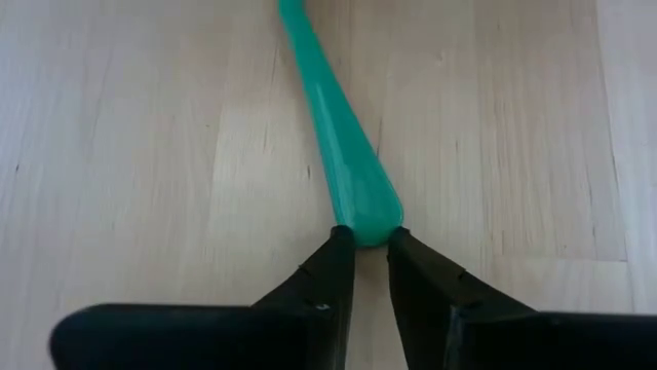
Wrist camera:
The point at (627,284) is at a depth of 4 inches.
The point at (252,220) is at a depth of 4 inches.
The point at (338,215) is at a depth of 4 inches.
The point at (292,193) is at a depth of 4 inches.
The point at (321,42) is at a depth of 5 inches.
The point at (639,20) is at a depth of 5 inches.
